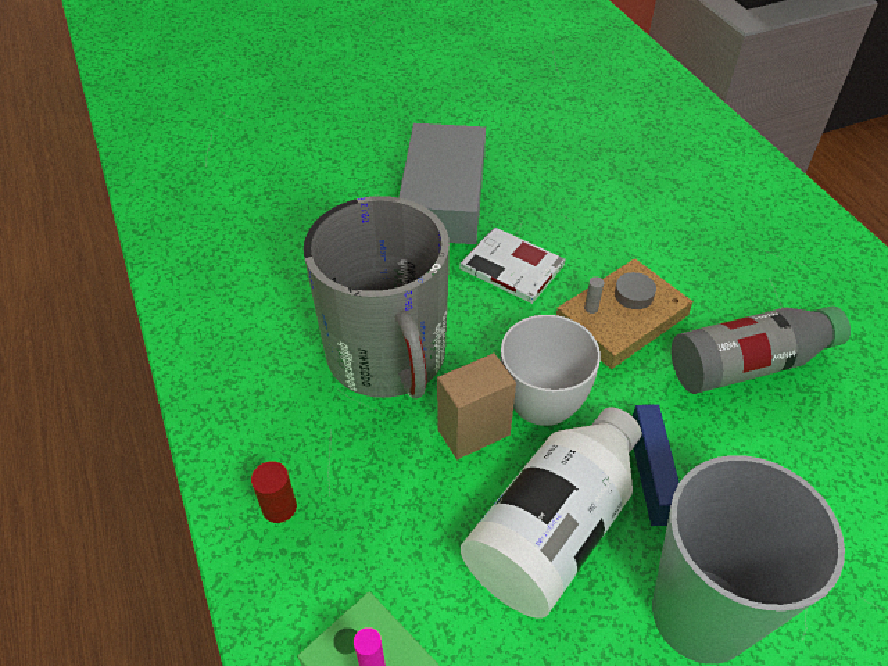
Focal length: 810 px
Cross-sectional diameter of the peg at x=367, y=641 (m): 0.014
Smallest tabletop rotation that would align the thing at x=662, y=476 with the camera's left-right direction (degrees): 88
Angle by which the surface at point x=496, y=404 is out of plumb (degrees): 0
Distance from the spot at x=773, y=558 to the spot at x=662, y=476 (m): 0.084
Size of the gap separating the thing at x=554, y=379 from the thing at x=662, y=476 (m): 0.032
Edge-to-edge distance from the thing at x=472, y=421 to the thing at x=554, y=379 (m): 0.005
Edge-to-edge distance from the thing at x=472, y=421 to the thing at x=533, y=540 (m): 0.033
